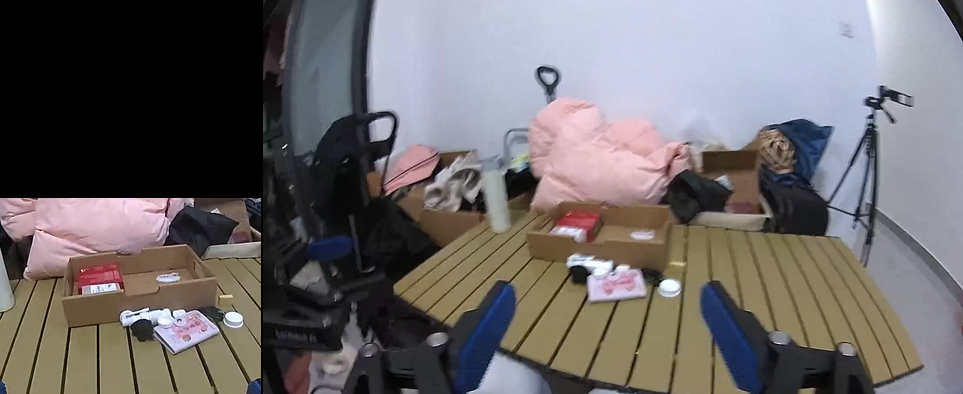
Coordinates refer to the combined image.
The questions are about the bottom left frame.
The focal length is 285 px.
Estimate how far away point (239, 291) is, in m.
0.623
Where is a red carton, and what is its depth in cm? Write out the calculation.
Pixel: (100, 279)
Endpoints: (74, 282), (121, 276)
Size in pixels = √((121 − 74)² + (282 − 276)²) = 47 px
Real size ≈ 10.7 cm
Depth = focal length × real size ÷ size in pixels = 285 × 10.7 ÷ 47 = 64.9 cm
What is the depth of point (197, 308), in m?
0.564
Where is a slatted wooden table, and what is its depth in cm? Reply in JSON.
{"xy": [44, 372], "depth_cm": 45.2}
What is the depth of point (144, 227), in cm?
72.3
